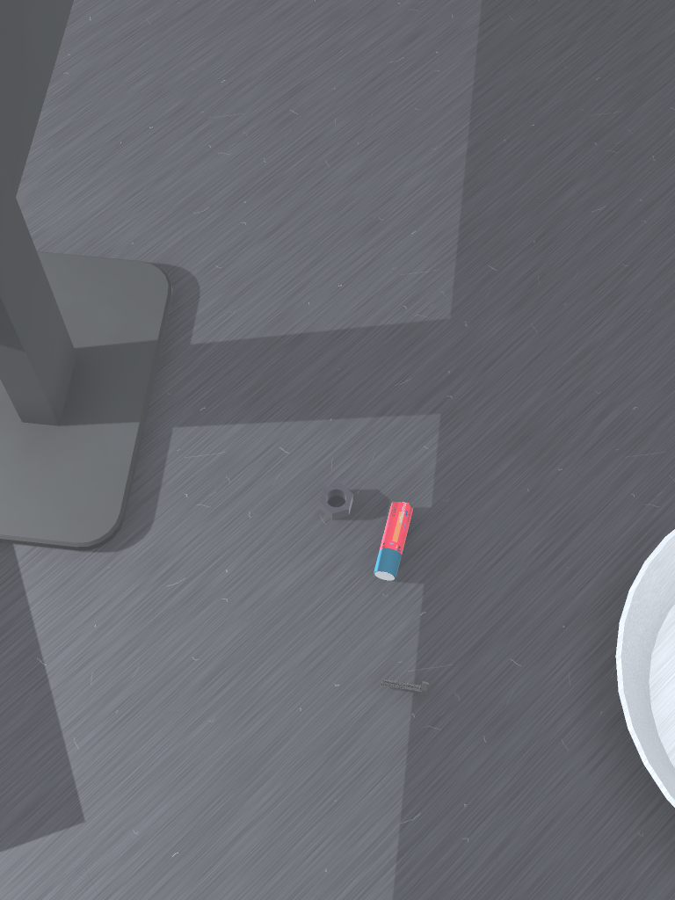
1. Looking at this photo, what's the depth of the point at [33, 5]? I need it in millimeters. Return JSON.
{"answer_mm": 787}
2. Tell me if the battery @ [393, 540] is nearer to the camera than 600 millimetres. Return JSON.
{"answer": false}
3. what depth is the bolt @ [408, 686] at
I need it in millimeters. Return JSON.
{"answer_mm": 762}
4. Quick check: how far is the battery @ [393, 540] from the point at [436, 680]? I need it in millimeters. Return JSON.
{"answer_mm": 90}
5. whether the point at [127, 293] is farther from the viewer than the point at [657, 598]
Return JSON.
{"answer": true}
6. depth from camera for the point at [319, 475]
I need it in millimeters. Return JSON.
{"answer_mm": 832}
